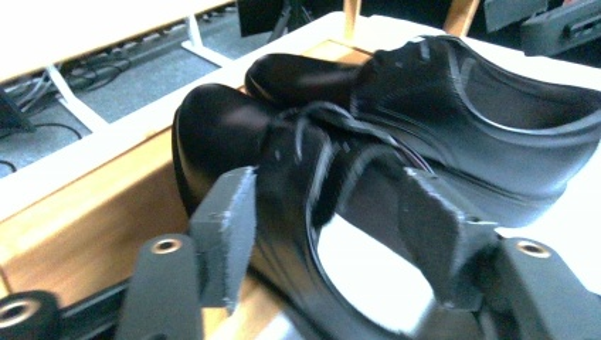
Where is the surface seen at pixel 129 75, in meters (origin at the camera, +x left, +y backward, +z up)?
(1.032, -1.846, 0.571)

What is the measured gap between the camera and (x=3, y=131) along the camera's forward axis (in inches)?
52.08

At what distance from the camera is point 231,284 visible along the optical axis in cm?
7.4

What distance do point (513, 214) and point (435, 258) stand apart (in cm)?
17.3

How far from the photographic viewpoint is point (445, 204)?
7.8 cm

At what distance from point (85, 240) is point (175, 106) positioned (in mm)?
166

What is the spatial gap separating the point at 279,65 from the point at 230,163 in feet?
0.405

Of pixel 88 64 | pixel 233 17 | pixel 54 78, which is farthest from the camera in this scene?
pixel 233 17

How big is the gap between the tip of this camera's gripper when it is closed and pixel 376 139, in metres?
0.047

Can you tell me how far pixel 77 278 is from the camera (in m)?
0.213

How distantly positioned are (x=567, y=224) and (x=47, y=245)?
0.399 metres

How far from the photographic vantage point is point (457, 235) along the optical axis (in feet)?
0.233

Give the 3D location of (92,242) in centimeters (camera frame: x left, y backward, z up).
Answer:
(15.7, -23.1, -5.5)

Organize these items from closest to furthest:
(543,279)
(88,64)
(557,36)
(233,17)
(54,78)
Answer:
1. (543,279)
2. (557,36)
3. (54,78)
4. (88,64)
5. (233,17)

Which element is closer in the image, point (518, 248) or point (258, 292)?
point (518, 248)

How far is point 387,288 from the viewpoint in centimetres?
20.6

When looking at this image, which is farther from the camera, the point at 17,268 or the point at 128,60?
the point at 128,60

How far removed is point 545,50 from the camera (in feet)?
0.607

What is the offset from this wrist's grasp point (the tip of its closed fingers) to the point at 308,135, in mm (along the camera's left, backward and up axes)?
(6, -29, 24)

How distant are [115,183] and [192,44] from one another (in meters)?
1.934

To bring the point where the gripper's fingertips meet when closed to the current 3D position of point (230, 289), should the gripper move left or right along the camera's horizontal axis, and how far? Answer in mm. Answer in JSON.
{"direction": "left", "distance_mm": 27}

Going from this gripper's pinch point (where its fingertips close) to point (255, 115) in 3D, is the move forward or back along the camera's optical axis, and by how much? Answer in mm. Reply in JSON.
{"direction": "forward", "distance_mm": 107}

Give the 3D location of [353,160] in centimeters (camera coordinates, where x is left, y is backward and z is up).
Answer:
(-2.2, -13.0, 0.4)

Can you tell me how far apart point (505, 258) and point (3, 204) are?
13.84 inches

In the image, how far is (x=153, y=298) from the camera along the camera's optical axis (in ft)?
0.169

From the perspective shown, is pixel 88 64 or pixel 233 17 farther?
pixel 233 17

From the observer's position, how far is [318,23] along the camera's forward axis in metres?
0.477
